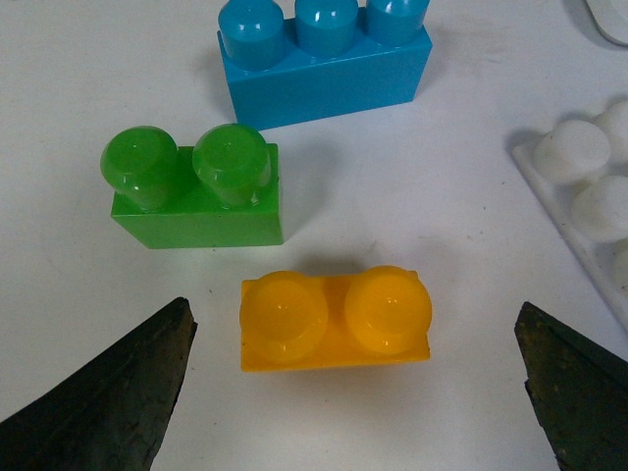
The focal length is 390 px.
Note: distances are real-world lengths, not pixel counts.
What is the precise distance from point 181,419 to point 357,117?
168 millimetres

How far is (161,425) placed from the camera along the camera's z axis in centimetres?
8.5

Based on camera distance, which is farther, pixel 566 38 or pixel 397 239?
pixel 566 38

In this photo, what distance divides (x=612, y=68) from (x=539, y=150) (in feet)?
0.316

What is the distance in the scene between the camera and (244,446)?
0.501 ft

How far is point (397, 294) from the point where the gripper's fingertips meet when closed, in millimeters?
22

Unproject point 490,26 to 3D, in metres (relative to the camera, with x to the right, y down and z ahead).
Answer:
(0.110, -0.132, 0.240)

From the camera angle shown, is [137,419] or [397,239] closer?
[137,419]

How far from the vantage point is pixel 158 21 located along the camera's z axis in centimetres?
23.7

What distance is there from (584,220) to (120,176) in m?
0.194

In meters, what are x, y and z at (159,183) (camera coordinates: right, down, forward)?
(-0.053, -0.020, 0.134)

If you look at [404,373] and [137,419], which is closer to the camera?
[137,419]

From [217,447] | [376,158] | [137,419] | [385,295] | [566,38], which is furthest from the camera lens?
[566,38]

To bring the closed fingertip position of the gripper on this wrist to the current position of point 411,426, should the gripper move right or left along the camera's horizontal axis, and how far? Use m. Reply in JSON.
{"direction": "right", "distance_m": 0.030}

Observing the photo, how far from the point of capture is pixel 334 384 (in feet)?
0.530

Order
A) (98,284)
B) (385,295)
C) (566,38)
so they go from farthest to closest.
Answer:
(566,38), (98,284), (385,295)

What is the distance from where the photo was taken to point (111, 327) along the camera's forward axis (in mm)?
169

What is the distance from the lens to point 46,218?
18.7cm

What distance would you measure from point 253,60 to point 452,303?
13.7cm

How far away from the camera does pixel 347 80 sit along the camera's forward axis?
187 mm

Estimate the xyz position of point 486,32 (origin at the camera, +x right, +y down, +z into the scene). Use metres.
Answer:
(0.107, -0.128, 0.238)

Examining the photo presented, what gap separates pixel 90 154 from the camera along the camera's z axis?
0.658ft

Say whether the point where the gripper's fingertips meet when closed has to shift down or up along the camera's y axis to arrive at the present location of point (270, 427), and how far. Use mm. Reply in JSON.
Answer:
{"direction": "down", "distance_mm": 56}

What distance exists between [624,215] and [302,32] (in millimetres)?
158

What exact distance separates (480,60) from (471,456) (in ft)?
0.688

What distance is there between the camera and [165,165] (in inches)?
5.26

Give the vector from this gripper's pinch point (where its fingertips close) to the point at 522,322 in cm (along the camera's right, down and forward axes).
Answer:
(4.3, 0.2, -0.3)
